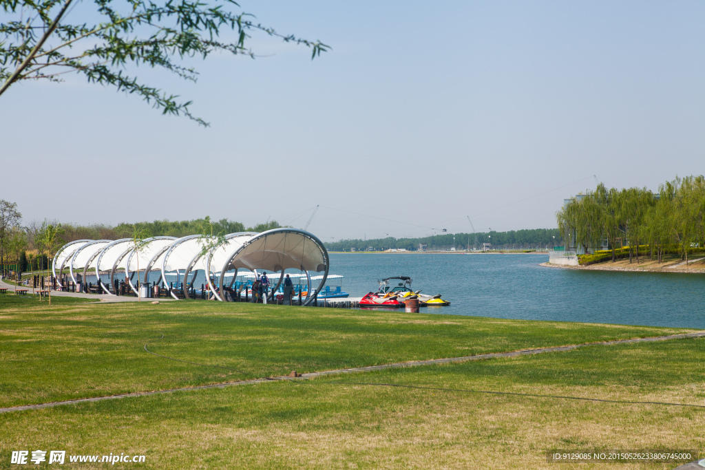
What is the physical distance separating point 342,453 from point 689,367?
7.56 m

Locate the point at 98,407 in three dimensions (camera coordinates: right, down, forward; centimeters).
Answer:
(-357, 242, 755)

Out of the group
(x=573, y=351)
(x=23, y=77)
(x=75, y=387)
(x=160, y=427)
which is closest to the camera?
(x=23, y=77)

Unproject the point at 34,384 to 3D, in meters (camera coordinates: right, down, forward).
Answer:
(-5.19, 2.44, 8.79)

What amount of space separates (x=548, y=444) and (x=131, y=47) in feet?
18.7

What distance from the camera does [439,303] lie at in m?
43.3

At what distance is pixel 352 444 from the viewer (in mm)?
5836

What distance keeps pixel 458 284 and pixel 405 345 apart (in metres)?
55.6

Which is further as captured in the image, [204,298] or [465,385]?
[204,298]

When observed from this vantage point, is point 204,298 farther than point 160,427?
Yes

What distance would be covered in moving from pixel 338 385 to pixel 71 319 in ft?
43.9

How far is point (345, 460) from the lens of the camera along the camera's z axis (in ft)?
17.7

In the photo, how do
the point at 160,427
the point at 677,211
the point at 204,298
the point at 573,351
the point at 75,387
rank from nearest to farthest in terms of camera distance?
1. the point at 160,427
2. the point at 75,387
3. the point at 573,351
4. the point at 204,298
5. the point at 677,211

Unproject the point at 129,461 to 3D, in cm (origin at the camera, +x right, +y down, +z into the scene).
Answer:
(-223, 227, 538)

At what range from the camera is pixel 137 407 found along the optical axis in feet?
24.8

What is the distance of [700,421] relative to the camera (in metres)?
6.30

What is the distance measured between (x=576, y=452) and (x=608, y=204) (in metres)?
80.9

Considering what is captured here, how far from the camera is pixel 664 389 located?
8.02m

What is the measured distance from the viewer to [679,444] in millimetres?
5551

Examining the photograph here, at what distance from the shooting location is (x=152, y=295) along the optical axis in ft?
111

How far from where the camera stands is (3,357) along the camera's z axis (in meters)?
11.1

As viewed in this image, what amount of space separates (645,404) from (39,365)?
10361 millimetres

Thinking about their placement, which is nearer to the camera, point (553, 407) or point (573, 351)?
point (553, 407)
